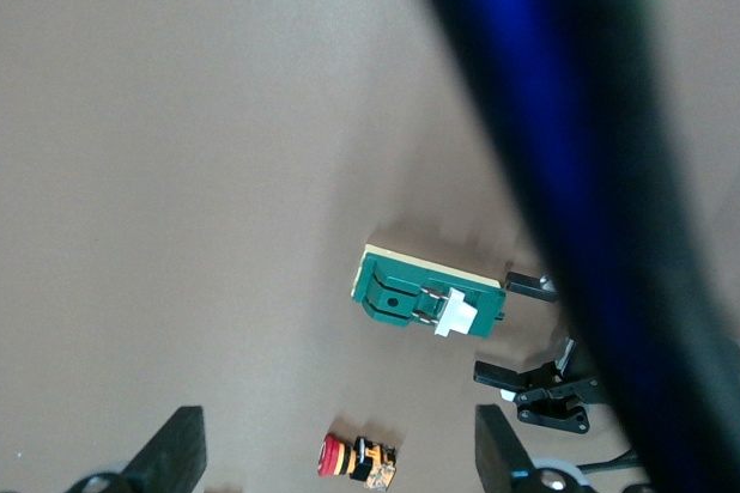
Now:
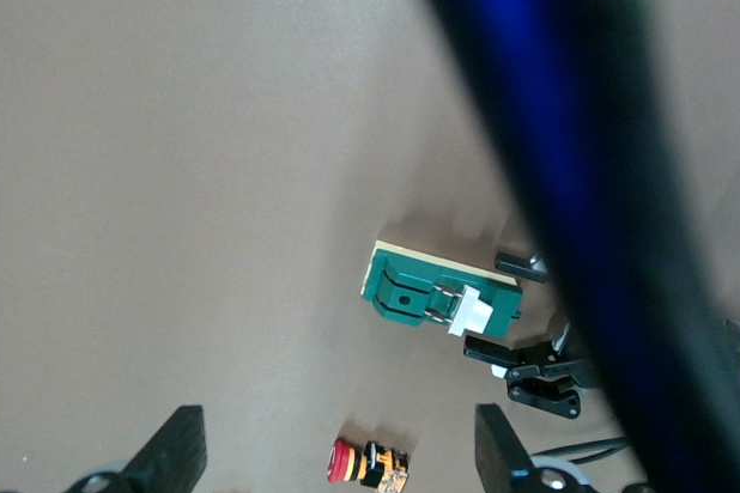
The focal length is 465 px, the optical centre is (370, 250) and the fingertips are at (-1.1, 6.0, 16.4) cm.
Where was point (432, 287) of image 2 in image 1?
[419, 290]
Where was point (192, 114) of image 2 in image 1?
[187, 121]
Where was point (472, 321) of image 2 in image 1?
[458, 322]
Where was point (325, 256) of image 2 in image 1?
[316, 259]
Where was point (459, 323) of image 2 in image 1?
[445, 324]
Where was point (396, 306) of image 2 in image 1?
[385, 308]
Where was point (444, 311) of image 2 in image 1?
[431, 313]
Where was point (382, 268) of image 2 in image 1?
[371, 271]
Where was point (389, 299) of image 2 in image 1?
[378, 301]
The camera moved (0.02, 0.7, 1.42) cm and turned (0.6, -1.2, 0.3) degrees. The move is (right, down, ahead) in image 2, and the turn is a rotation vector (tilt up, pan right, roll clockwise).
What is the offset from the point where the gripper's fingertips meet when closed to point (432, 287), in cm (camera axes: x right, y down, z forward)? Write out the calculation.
Same point in image 1: (419, 290)
Lens distortion: small
With the camera's turn undone = (419, 290) rotated by (-0.6, 1.2, -0.3) degrees = (429, 295)
Parallax in y = 295 - 287 = 8 px, too small to triangulate
Depth ≈ 33.6 cm
Right of the camera = (x - centre x) × depth / focal length = (432 - 370) × 33.6 / 465 = 4.5 cm
Down from the camera = (y - centre y) × depth / focal length = (287 - 250) × 33.6 / 465 = 2.7 cm
From the fingertips = (right, down, depth) - fingertips = (4.5, 2.7, 33.6) - (-1.1, 6.0, 16.4) = (5.6, -3.3, 17.2) cm
Between the fingers? no
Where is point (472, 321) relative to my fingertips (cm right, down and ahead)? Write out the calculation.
Same point in image 1: (458, 322)
Lens distortion: small
With the camera's turn undone = (458, 322) rotated by (-0.6, 1.2, -0.3) degrees = (469, 327)
Parallax in y = 327 - 321 = 6 px, too small to triangulate
Depth ≈ 34.7 cm
Right of the camera = (x - centre x) × depth / focal length = (472 - 370) × 34.7 / 465 = 7.6 cm
Down from the camera = (y - centre y) × depth / focal length = (321 - 250) × 34.7 / 465 = 5.3 cm
From the fingertips = (right, down, depth) - fingertips = (7.6, 5.3, 34.7) - (-1.1, 6.0, 16.4) = (8.7, -0.7, 18.3) cm
Between the fingers? no
